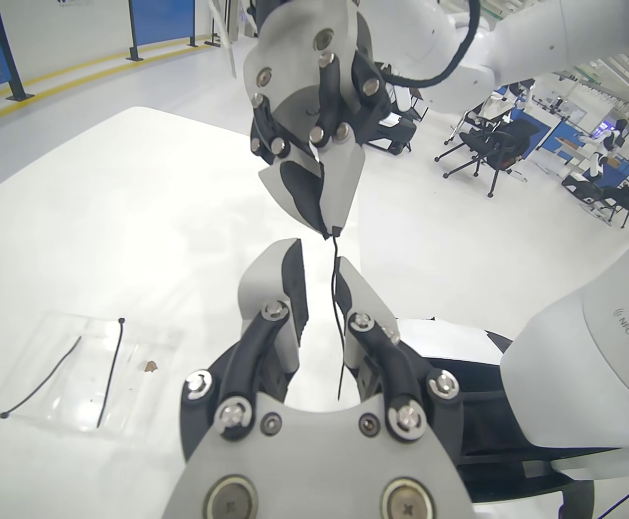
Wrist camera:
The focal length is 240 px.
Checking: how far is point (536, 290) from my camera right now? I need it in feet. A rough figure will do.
5
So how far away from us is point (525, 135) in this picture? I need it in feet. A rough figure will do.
7
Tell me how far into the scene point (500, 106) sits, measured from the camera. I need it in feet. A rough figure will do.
9
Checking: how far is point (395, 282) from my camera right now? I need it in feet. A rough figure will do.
4
